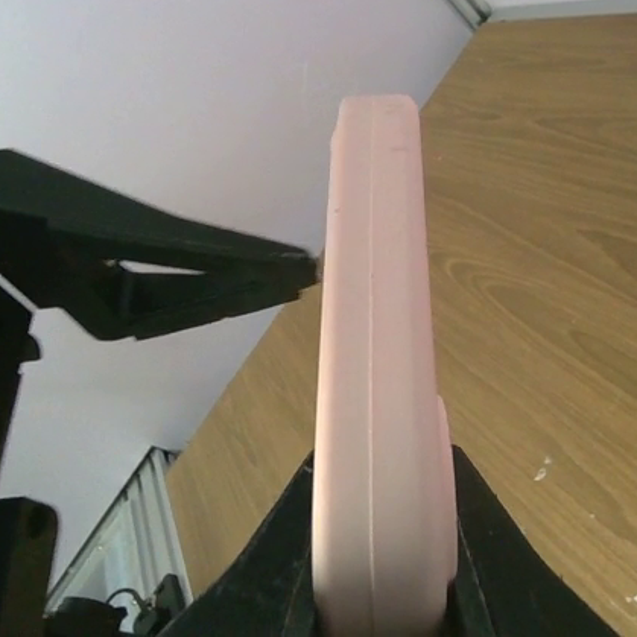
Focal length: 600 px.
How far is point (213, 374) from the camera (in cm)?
79.8
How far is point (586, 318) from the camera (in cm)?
41.9
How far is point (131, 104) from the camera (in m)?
0.650
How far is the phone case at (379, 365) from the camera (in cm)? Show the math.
Real size ~ 1.2 cm
Edge pixels: (318, 365), (434, 365)
Size in the image = 434 - 318 = 116 px
Distance = focal length * real size / size in the image = 600 * 1.2 / 116 = 6.2 cm
